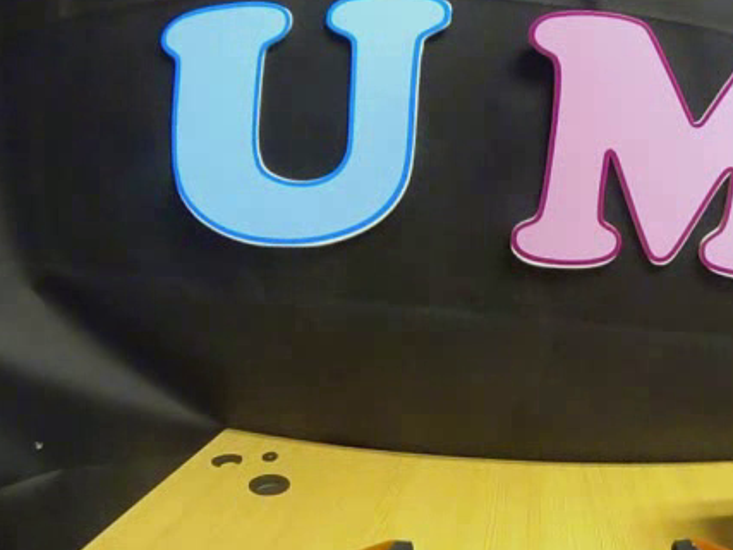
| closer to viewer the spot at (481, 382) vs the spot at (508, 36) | The spot at (508, 36) |
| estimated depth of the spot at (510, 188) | 56 centimeters |
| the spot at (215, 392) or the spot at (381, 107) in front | The spot at (381, 107) |
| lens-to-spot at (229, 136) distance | 61 centimeters |
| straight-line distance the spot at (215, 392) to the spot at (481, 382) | 37 centimeters |
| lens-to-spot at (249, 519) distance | 58 centimeters |
